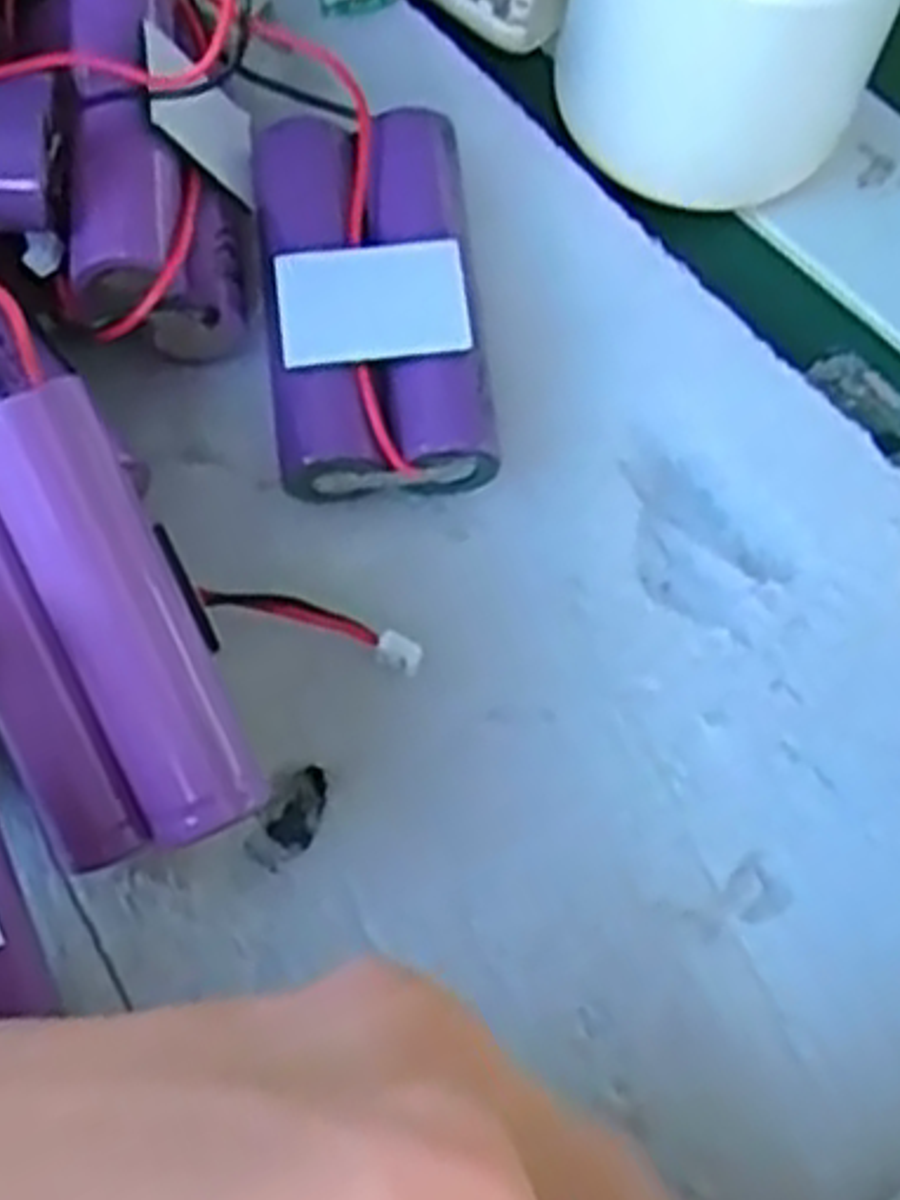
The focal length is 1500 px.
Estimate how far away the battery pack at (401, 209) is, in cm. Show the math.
Opposite edges: (393, 108), (427, 492)
True span ~ 6.6 cm
Span in pixels = sqrt((427 - 393)**2 + (492 - 108)**2) = 386 px
Depth = focal length * true span / span in pixels = 1500 * 6.6 / 386 = 25.6 cm
